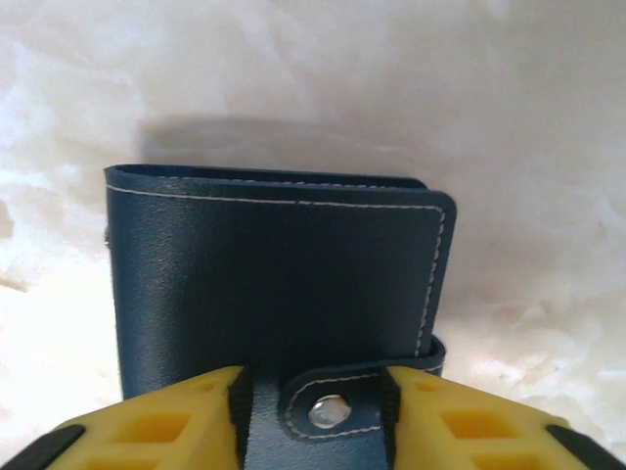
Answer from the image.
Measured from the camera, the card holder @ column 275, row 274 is 0.085 m away.
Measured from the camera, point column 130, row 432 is 0.068 m away.
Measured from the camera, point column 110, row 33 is 0.083 m away.
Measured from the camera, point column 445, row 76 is 0.090 m away.
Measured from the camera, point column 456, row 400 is 0.071 m away.
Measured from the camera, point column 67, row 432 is 0.062 m away.
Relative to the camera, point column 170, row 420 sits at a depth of 0.070 m.
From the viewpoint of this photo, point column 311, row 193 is 0.080 m away.
